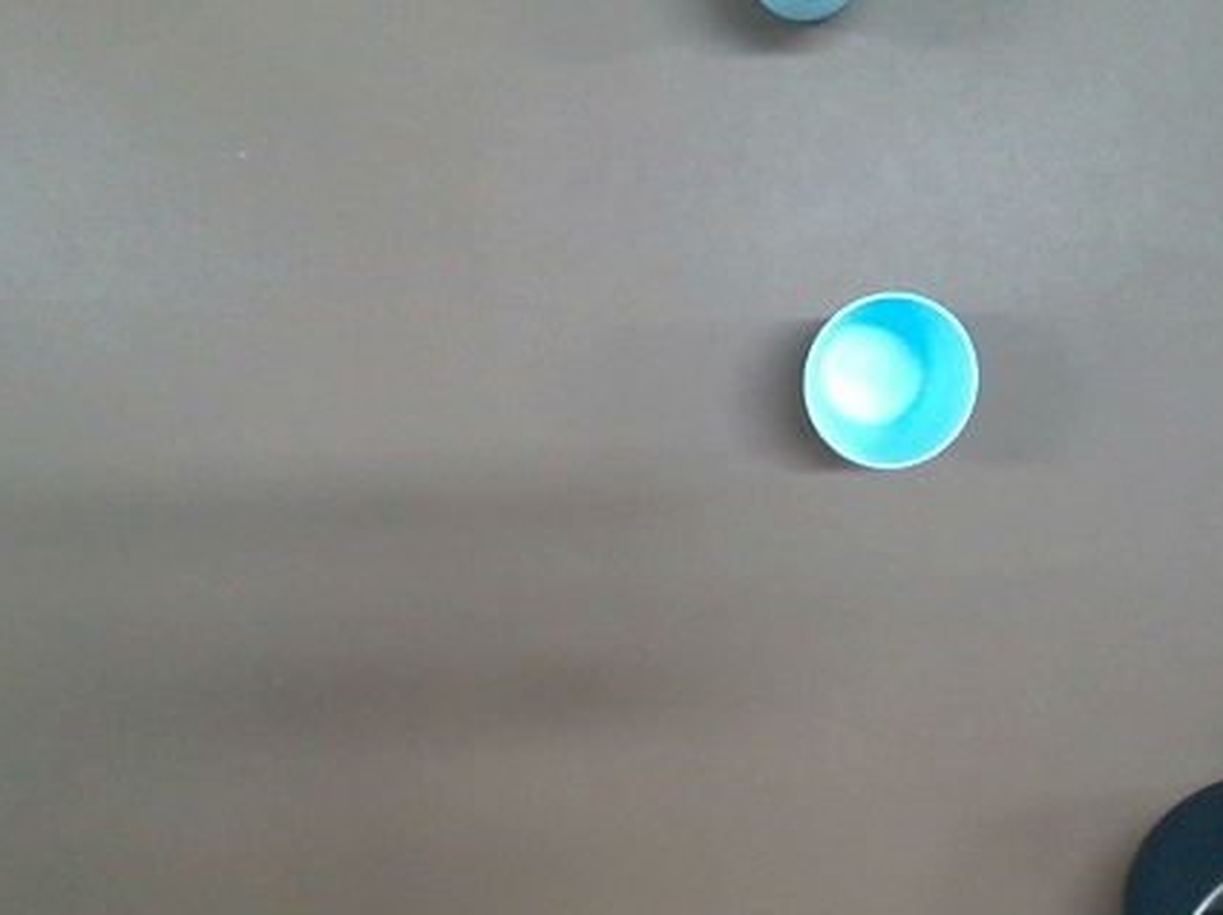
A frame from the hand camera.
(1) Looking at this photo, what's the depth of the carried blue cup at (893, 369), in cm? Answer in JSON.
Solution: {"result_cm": 55}
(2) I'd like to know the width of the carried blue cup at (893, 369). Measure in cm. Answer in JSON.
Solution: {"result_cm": 8}
